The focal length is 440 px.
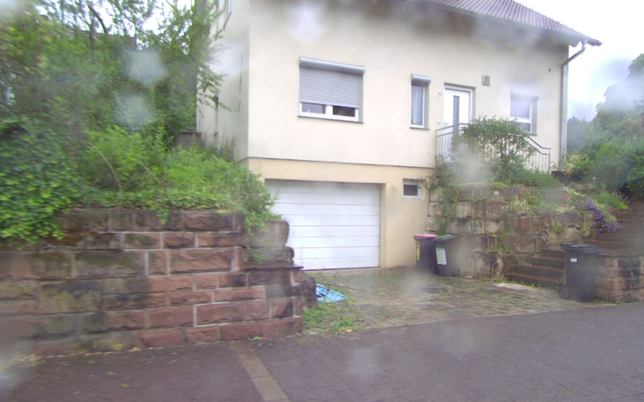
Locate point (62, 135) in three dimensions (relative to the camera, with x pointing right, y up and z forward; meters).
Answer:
(-2.74, 0.66, 4.60)

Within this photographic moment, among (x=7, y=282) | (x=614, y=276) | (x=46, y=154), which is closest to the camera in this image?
(x=7, y=282)

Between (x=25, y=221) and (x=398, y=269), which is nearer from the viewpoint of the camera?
(x=25, y=221)

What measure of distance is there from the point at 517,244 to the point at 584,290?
89.0 inches

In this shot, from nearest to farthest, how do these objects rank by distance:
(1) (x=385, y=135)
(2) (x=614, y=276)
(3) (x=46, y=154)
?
1. (3) (x=46, y=154)
2. (2) (x=614, y=276)
3. (1) (x=385, y=135)

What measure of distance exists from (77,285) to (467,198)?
8592 millimetres

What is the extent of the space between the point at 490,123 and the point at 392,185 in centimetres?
283

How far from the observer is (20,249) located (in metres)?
4.01

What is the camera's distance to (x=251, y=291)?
4846mm

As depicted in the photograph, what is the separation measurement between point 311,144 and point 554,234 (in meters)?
5.94

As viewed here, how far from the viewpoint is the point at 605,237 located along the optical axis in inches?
403

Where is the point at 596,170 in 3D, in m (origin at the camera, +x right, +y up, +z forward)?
(8.57, 0.89, 13.76)

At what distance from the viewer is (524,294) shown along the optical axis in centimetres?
799

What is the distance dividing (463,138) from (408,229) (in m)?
2.61

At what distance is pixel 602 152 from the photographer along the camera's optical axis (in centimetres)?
1265

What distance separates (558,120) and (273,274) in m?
11.7

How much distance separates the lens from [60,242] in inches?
166

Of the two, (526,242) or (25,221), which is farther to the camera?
(526,242)

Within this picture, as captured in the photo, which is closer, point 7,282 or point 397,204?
point 7,282

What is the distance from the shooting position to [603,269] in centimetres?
751

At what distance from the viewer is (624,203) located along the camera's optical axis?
11936 mm

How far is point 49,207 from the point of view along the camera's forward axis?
423 cm

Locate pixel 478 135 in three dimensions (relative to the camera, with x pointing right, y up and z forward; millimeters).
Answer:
(3936, 1581, 11085)
